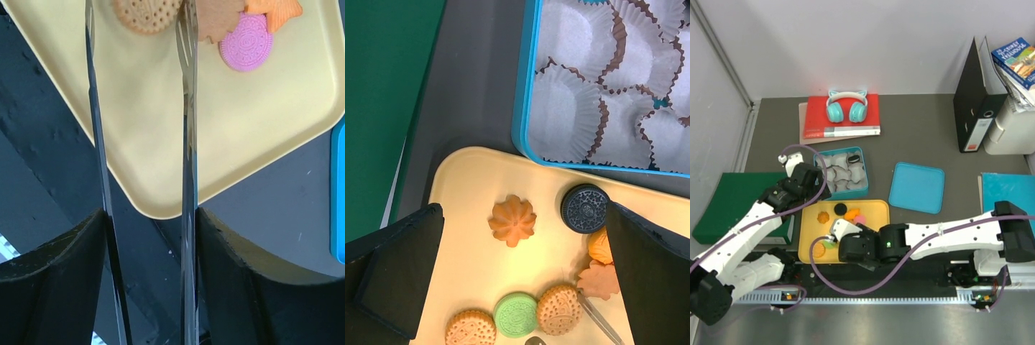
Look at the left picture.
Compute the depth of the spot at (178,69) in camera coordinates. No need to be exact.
9 in

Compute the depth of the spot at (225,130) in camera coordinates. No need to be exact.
10 in

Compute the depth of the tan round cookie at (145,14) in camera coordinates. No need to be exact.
7 in

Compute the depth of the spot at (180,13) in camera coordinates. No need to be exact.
8 in

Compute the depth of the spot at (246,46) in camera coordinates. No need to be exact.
9 in

